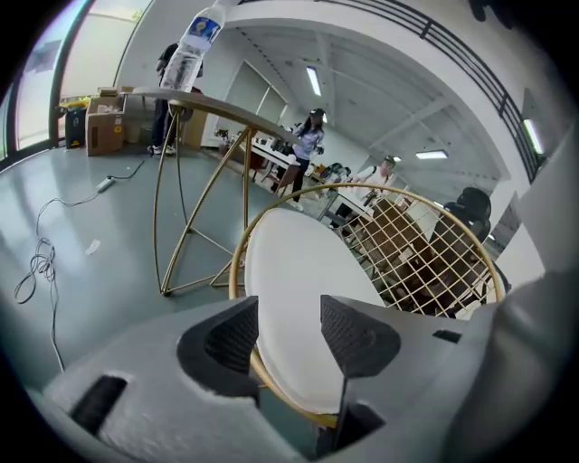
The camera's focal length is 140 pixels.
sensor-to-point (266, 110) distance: 3.92m
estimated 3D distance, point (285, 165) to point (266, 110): 4.34m
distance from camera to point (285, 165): 1.51m
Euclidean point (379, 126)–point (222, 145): 4.39m
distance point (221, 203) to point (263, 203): 0.46m
